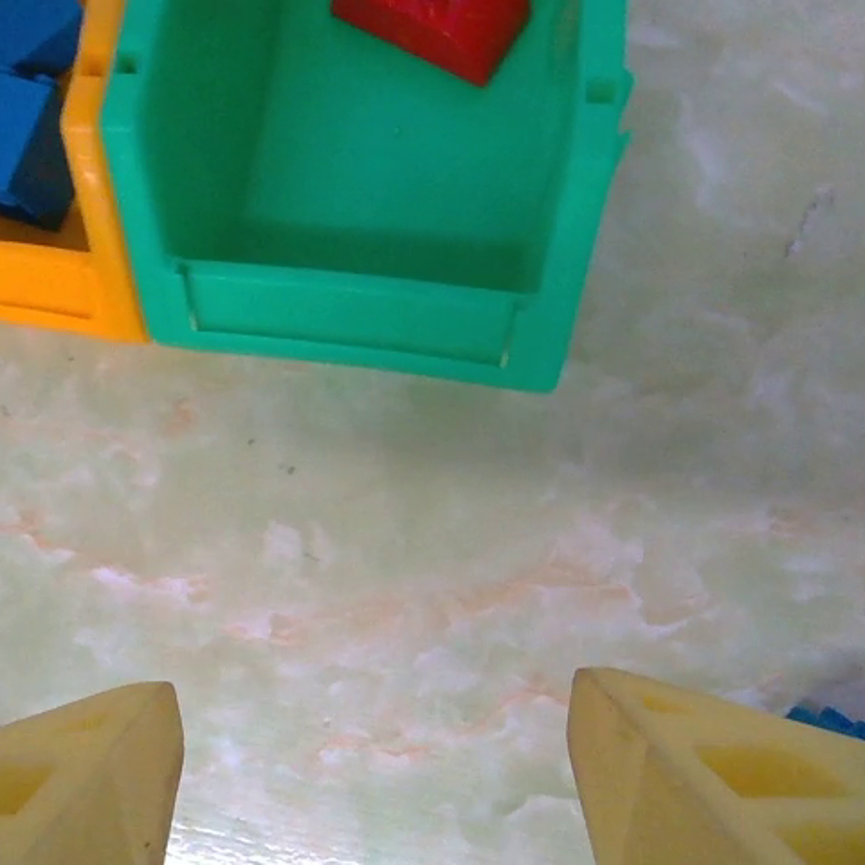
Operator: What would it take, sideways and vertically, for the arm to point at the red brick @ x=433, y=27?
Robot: 2.2 cm right, then 9.7 cm up
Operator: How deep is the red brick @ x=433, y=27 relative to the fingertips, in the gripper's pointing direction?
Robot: 19.1 cm
